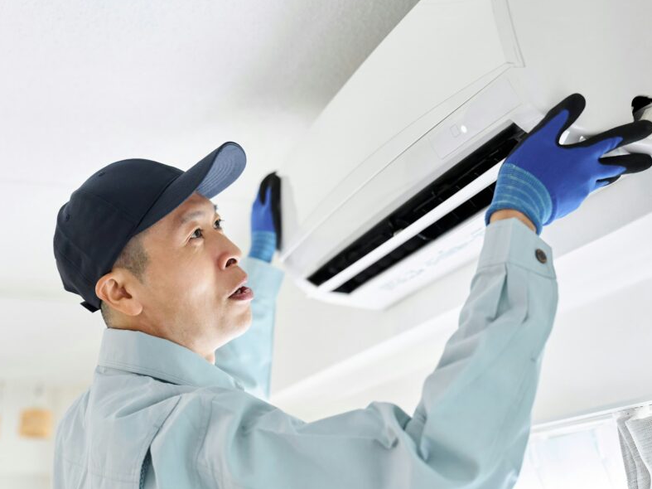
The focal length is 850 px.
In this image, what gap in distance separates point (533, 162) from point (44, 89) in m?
1.17

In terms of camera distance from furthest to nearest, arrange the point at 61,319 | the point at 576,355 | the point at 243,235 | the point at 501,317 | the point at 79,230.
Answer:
the point at 61,319
the point at 243,235
the point at 576,355
the point at 79,230
the point at 501,317

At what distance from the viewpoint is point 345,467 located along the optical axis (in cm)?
88

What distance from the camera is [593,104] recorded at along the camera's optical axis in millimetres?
1035

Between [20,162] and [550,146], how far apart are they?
1.51 metres

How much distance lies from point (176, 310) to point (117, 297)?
90 millimetres

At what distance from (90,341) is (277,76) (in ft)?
7.80

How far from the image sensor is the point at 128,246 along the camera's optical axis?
1.26 m

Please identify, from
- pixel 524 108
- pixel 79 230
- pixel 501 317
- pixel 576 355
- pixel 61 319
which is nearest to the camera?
pixel 501 317

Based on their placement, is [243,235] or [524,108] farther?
[243,235]

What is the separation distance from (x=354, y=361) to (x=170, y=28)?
102 cm

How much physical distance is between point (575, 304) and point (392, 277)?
0.35 m

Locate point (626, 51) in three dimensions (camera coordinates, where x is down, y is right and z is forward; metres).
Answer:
(-0.25, 0.39, 1.10)

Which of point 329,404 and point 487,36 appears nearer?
point 487,36

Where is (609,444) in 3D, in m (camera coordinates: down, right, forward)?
(0.35, 0.49, 1.48)

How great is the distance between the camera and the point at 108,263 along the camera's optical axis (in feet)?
4.09

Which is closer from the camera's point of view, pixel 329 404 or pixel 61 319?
pixel 329 404

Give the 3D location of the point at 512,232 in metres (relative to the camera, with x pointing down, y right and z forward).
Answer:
(-0.01, 0.20, 0.90)

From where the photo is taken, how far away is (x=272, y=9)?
5.05ft

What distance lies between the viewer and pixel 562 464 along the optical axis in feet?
5.13

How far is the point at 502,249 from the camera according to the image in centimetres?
90

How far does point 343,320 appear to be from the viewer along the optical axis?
7.37 ft

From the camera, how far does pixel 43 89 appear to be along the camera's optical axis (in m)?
1.77
